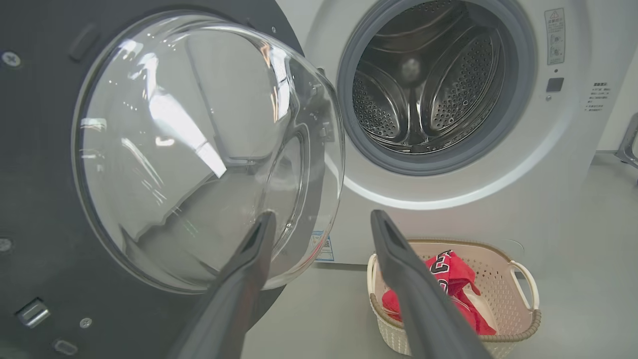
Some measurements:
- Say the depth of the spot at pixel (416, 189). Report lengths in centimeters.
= 52.3
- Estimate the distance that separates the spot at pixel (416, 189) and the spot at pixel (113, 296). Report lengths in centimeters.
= 50.4
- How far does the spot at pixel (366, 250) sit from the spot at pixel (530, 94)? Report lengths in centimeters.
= 45.8
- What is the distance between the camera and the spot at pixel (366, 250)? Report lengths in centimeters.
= 62.4
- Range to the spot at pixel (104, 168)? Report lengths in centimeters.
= 15.4
